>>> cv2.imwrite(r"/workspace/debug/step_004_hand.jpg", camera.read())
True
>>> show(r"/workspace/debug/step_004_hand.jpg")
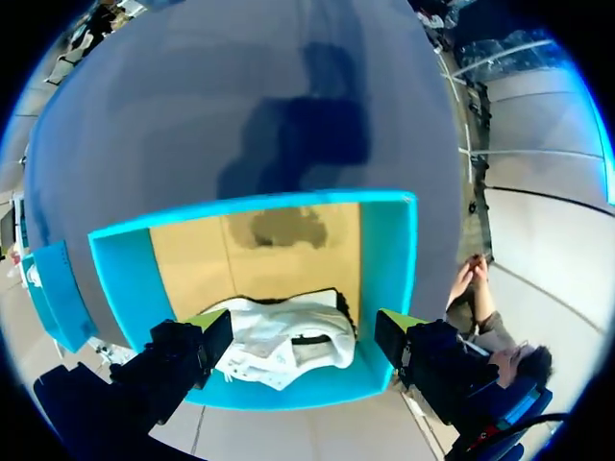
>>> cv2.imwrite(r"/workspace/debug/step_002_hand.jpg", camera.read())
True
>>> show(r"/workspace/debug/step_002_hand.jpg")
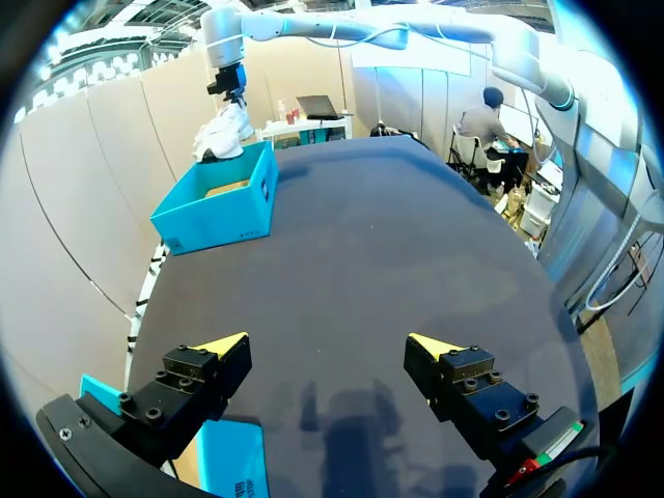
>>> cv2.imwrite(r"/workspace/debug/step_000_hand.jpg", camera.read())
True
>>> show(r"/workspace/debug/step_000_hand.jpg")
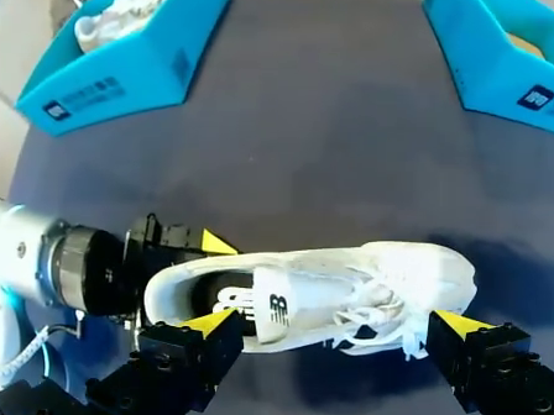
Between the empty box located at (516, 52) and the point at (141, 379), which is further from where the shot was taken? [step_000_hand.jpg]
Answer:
the empty box located at (516, 52)
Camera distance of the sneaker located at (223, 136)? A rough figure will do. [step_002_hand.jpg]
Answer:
397 millimetres
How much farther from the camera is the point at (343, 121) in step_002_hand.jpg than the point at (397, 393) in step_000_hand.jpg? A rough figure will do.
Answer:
1352 millimetres
